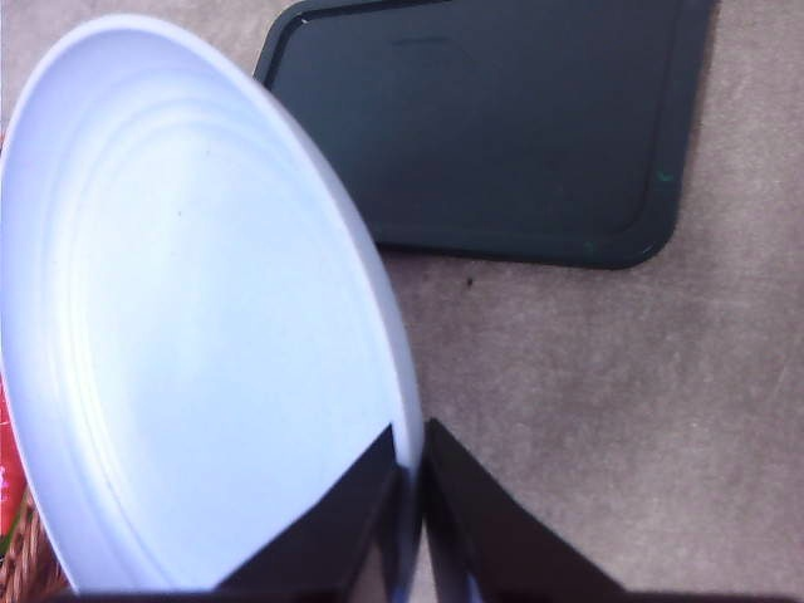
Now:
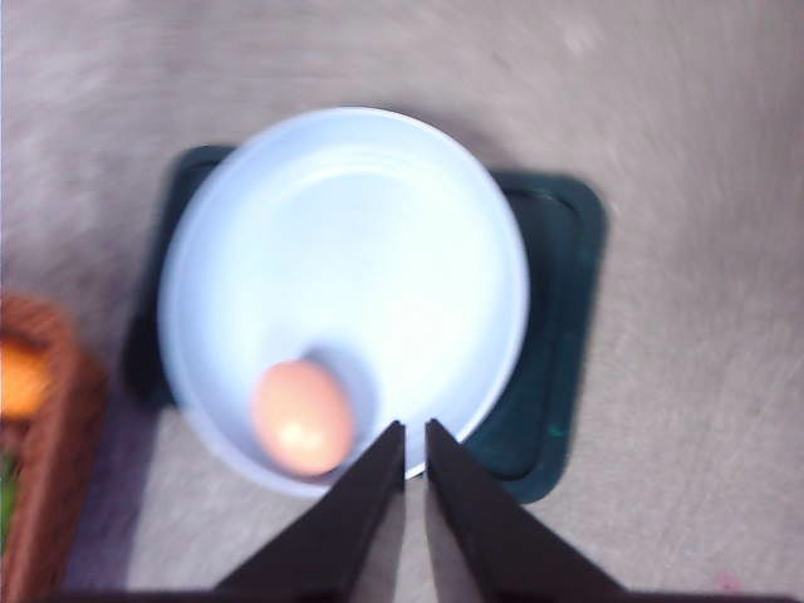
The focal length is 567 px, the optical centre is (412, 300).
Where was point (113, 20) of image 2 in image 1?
out of view
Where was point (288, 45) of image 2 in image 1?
out of view
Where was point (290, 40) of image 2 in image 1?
out of view
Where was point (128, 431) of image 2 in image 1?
hidden
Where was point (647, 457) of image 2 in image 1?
[781, 196]
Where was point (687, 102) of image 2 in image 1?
out of view
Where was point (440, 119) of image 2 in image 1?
out of view
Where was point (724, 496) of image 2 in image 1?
out of view
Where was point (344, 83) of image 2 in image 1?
out of view
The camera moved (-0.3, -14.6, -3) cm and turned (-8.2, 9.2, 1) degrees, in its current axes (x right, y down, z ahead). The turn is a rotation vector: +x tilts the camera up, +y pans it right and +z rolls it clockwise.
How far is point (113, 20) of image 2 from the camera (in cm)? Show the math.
Same point in image 1: out of view, so can't triangulate
Depth ≈ 40.7 cm
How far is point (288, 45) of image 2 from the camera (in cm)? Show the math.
Same point in image 1: out of view, so can't triangulate
Depth ≈ 35.7 cm
